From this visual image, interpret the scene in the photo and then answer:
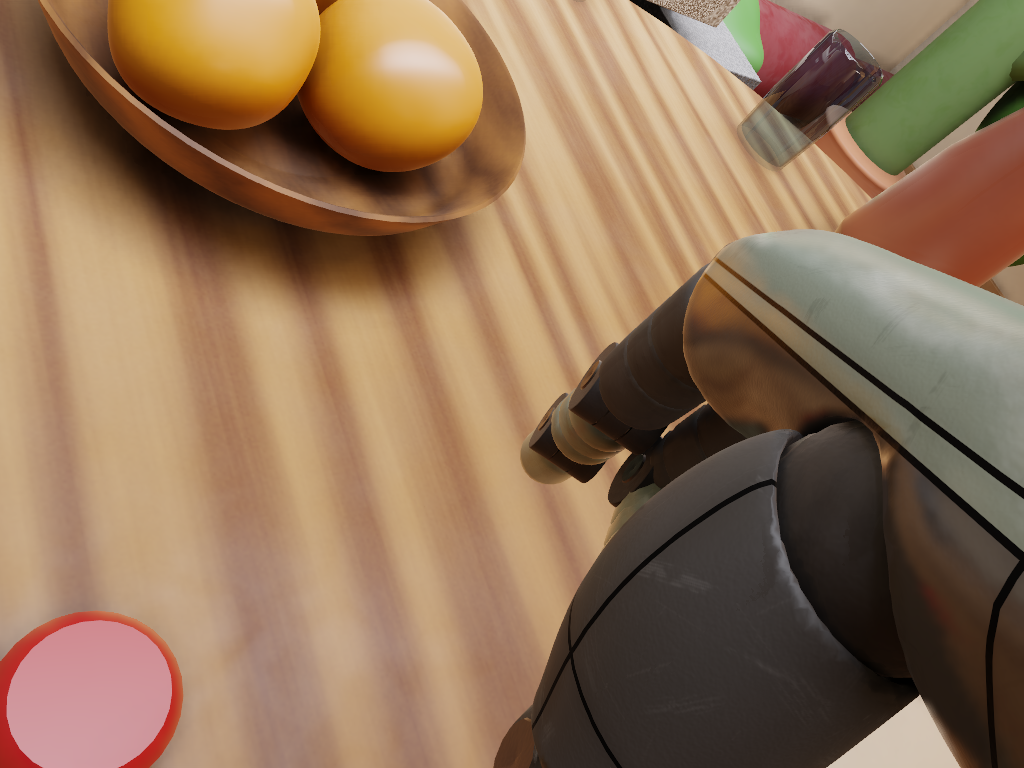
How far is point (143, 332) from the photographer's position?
33.6 centimetres

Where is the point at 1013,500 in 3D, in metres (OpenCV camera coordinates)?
(0.042, 0.010, 0.070)

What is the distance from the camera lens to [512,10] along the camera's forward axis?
67.0 centimetres

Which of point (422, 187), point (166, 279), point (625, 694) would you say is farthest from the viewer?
point (422, 187)

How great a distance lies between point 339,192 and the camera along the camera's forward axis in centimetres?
42.7

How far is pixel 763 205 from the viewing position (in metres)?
0.749

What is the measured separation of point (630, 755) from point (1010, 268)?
2.740 m

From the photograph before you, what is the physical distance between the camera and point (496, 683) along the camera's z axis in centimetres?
34.4

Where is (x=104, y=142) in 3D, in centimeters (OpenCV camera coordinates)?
(-18.3, -10.9, 37.5)

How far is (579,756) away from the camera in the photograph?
103 mm

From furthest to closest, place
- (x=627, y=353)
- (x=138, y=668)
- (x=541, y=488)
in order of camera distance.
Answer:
(x=541, y=488) → (x=138, y=668) → (x=627, y=353)

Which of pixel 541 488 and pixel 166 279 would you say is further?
pixel 541 488

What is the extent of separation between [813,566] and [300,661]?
25.6 centimetres

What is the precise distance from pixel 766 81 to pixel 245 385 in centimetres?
200.0

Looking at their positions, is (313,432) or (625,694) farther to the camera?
(313,432)

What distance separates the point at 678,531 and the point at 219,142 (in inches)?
14.63

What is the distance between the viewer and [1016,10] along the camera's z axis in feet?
5.328

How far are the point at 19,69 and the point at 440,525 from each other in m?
0.275

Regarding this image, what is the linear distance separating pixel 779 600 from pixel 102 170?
1.205 feet

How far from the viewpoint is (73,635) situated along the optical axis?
0.816 ft

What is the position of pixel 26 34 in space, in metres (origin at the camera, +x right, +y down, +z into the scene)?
(-0.223, -0.160, 0.382)

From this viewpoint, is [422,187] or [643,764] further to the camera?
[422,187]

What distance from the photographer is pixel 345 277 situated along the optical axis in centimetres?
41.5
